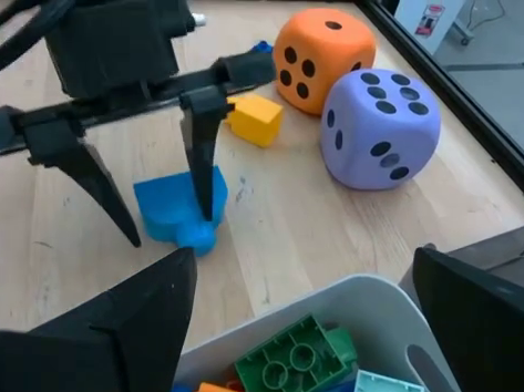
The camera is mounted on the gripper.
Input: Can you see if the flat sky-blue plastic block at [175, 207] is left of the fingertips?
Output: Yes.
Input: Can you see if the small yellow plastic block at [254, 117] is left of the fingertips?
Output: Yes.
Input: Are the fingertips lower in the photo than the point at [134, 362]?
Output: No.
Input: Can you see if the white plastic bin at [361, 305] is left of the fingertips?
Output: No.
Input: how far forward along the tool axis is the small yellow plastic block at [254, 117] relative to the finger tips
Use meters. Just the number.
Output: 0.229
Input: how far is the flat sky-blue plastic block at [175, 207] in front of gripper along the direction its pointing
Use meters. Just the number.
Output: 0.134
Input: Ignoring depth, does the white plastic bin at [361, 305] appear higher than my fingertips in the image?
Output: No.
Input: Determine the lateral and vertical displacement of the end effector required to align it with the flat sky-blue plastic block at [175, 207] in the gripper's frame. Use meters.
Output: left 0.078, down 0.035
